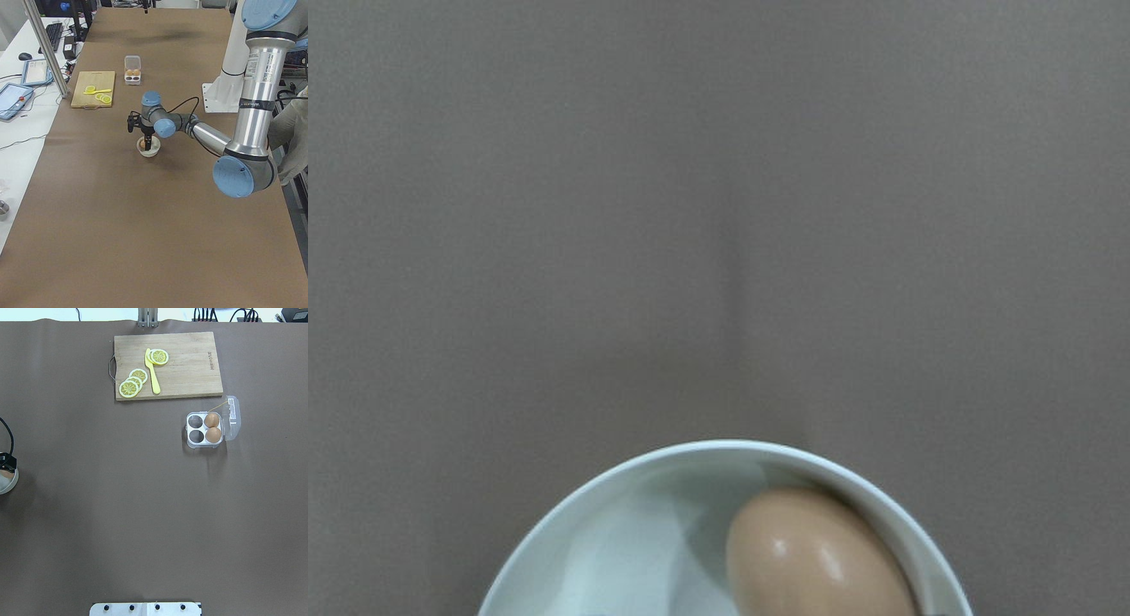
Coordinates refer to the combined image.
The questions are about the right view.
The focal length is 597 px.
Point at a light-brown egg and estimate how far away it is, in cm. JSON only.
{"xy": [820, 556], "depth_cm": 15.0}
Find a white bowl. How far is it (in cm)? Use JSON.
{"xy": [695, 449], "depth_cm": 16.1}
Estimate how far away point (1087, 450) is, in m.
0.18
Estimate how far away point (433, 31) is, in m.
0.19
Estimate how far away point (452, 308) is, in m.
0.19
